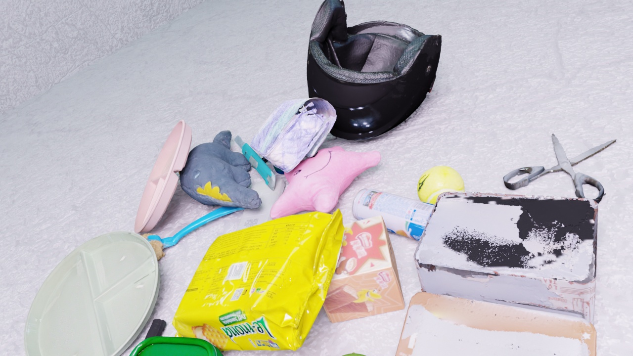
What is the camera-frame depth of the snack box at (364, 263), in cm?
56.8
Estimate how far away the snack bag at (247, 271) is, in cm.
55.2
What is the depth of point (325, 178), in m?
0.721
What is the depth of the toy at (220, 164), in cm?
87.3
